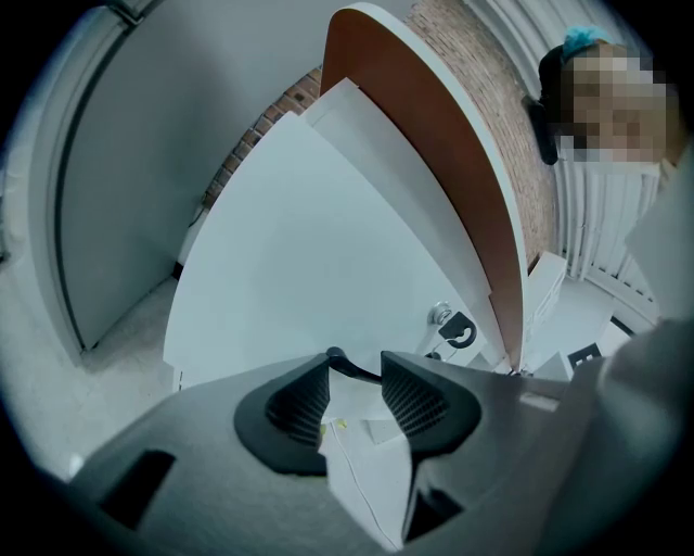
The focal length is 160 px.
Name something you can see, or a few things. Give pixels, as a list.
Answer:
- key (442,317)

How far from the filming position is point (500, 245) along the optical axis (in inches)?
4.94

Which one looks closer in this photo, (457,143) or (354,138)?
(457,143)

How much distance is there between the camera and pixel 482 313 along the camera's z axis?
25.9 centimetres

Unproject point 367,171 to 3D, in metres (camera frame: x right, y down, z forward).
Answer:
(0.011, -0.079, 0.115)

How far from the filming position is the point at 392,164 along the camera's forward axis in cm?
11.6

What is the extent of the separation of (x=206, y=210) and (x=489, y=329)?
3.188 feet

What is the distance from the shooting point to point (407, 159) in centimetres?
11.6

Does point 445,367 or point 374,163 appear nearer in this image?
point 445,367

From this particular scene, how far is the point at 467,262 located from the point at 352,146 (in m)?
0.179

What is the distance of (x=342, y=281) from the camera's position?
3.94 inches

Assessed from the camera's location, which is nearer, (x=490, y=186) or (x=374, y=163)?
(x=490, y=186)

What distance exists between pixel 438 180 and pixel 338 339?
0.521ft

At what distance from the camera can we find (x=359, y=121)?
0.097 metres

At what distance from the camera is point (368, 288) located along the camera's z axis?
103mm

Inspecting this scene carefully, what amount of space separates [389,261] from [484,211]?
9.7cm

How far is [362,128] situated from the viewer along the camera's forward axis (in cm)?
10.0

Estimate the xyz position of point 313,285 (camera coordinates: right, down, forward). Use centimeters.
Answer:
(-2.4, 0.7, 9.8)
